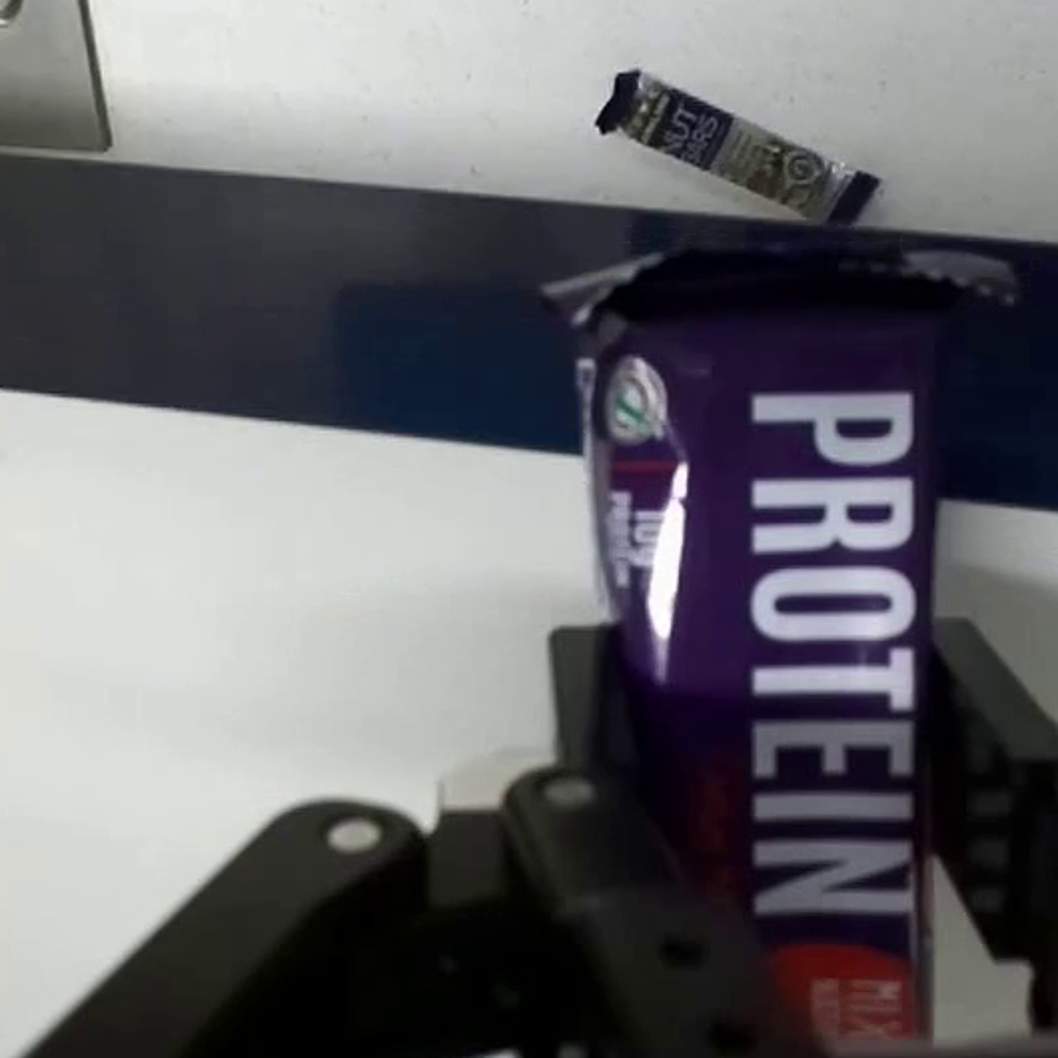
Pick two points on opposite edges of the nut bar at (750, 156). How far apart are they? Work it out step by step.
Actual span ≈ 16.3 cm
Opposite edges: (609, 96), (864, 205)
Apparent span = √((864 − 609)² + (205 − 96)²) = 277 px
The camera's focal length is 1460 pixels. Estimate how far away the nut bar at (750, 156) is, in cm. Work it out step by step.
Distance = focal length × actual span / apparent span = 1460 × 16.3 / 277 = 85.9 cm
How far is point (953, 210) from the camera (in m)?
0.85
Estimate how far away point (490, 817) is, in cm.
13.2
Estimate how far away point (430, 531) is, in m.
0.21
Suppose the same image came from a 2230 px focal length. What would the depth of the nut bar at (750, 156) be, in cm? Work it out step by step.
Distance = focal length × actual span / apparent span = 2230 × 16.3 / 277 = 131.2 cm
